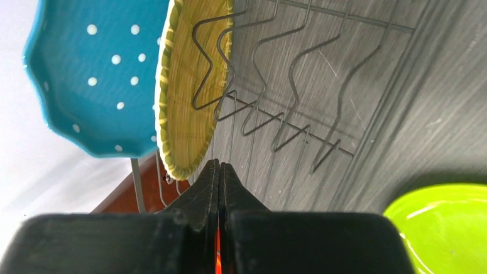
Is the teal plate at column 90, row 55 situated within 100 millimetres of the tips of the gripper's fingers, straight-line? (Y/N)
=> N
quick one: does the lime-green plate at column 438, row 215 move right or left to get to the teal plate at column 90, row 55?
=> left
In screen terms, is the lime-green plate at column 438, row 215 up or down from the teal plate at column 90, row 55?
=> down
